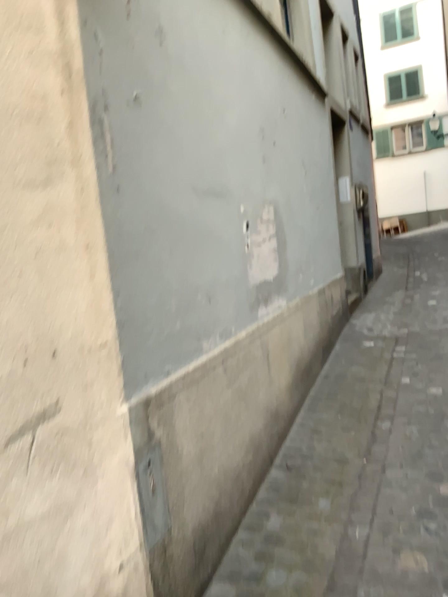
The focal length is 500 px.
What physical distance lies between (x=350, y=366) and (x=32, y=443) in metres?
3.35

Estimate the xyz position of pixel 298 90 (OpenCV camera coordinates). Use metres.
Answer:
(0.60, -1.66, 4.05)

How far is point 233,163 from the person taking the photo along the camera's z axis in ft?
8.25

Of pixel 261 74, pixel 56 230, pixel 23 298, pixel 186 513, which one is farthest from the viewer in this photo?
pixel 261 74

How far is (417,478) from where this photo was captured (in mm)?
2430

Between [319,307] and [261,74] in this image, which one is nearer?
[261,74]

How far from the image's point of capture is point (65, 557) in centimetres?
120

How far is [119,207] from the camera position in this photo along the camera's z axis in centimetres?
153

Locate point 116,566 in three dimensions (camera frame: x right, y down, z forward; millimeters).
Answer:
(-298, 743, 1381)

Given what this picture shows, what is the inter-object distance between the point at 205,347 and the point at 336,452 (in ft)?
3.88

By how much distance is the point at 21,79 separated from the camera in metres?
1.14

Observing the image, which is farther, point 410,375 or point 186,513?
point 410,375

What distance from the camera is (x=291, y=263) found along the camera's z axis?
3.44 m

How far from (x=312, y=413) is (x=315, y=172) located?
2221mm

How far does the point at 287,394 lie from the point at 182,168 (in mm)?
1712

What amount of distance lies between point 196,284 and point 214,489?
2.71ft

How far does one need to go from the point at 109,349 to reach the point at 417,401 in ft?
8.33

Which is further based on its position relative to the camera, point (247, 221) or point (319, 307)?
point (319, 307)

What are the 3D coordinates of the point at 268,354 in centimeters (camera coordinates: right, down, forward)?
(24, 33, 283)

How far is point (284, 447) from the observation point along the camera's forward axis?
2.86 m

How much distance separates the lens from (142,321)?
161cm

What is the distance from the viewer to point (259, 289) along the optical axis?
2771 millimetres

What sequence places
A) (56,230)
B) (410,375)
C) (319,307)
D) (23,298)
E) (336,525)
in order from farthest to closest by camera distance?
1. (319,307)
2. (410,375)
3. (336,525)
4. (56,230)
5. (23,298)
